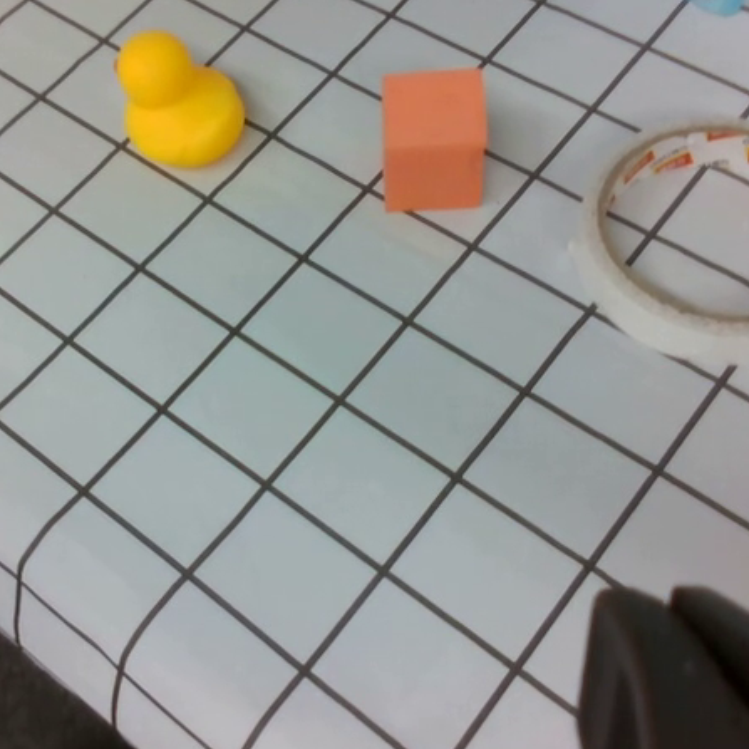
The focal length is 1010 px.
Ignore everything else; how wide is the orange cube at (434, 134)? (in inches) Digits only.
1.4
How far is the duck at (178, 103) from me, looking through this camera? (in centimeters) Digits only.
39.5
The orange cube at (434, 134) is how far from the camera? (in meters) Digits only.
0.355
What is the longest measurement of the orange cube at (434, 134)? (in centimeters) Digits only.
5.0
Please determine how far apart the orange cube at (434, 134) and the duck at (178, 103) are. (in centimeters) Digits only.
10.3
